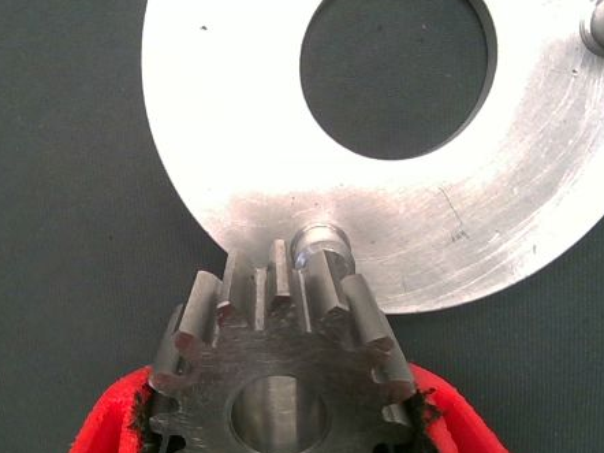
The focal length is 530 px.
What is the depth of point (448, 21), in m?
0.135
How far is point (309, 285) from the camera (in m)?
0.084
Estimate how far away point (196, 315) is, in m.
0.080
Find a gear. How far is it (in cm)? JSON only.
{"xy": [301, 398], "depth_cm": 8.7}
